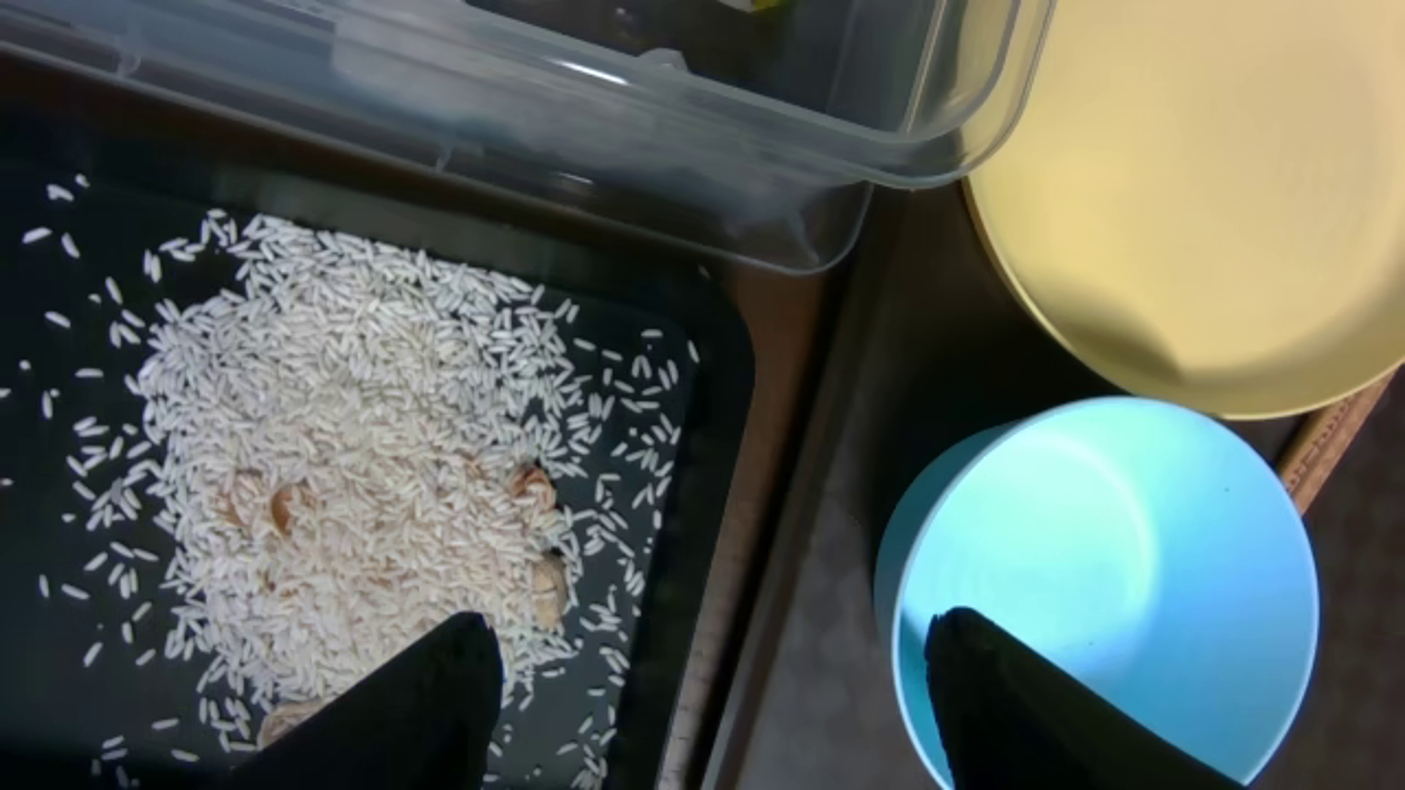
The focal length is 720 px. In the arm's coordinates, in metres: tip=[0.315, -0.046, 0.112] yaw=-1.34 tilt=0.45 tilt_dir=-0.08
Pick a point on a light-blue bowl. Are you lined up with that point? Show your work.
Light-blue bowl: pixel (1100, 525)
Where the gripper would land: (646, 498)
Offset right in the image ≈ 0.144 m
Offset up in the image ≈ -0.010 m
Image right, in the arm's axes = (cos(yaw), sin(yaw)) = (cos(-1.34), sin(-1.34)) = (0.229, -0.973)
Image up, in the arm's axes = (-sin(yaw), cos(yaw)) = (0.973, 0.229)
Move = offset right × image right + offset up × image up = 0.144 × (0.229, -0.973) + (-0.010) × (0.973, 0.229) = (0.023, -0.142) m
Target = tip + move = (0.315, -0.046) + (0.023, -0.142) = (0.338, -0.188) m
Length of the move = √(0.023² + (-0.142)²) = 0.144 m
Lined up (within 0.02 m)? 0.144 ≥ 0.02, so no
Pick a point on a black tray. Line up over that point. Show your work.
Black tray: pixel (71, 705)
Where the gripper would land: (646, 498)
Offset right in the image ≈ -0.158 m
Offset up in the image ≈ -0.055 m
Image right, in the arm's axes = (cos(yaw), sin(yaw)) = (cos(-1.34), sin(-1.34)) = (0.229, -0.973)
Image up, in the arm's axes = (-sin(yaw), cos(yaw)) = (0.973, 0.229)
Move = offset right × image right + offset up × image up = -0.158 × (0.229, -0.973) + (-0.055) × (0.973, 0.229) = (-0.090, 0.141) m
Target = tip + move = (0.315, -0.046) + (-0.090, 0.141) = (0.225, 0.095) m
Length of the move = √((-0.090)² + 0.141²) = 0.167 m
Lined up to begin with (within 0.02 m)? 0.167 ≥ 0.02, so no
